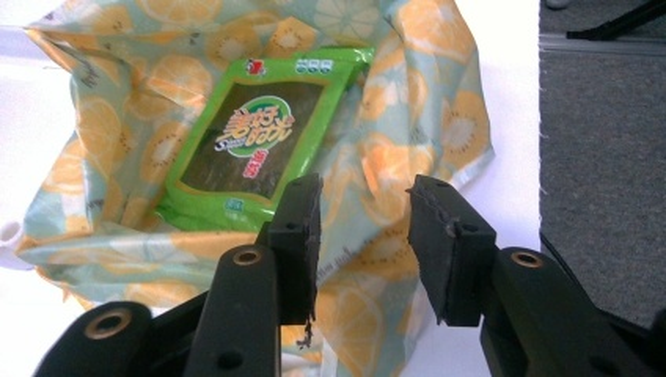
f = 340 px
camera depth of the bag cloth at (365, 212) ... 14.0 cm.
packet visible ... YES.
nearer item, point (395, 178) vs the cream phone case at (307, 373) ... Cream phone case not visible.
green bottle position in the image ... Not in this picture.
